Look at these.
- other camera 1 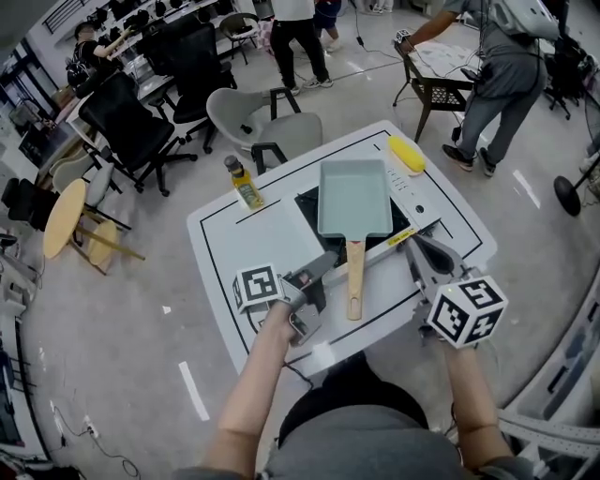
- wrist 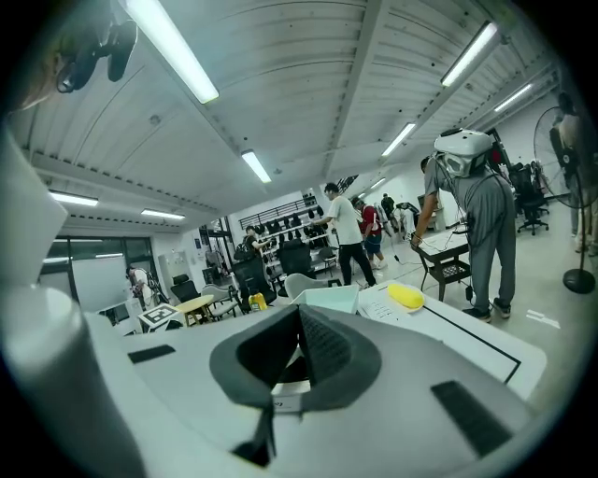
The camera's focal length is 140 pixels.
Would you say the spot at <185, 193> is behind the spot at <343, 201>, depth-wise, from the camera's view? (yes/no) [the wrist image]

yes

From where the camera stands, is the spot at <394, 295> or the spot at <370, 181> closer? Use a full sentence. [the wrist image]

Weighing the spot at <394, 295> against the spot at <370, 181> for camera distance, the nearer is the spot at <394, 295>.

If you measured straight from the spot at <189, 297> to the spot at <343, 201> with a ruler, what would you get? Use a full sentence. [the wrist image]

Going straight from the spot at <189, 297> to the spot at <343, 201> covers 3.23 metres.

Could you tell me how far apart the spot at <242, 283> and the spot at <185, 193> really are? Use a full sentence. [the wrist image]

The straight-line distance between the spot at <242, 283> and the spot at <185, 193> is 2.49 metres.

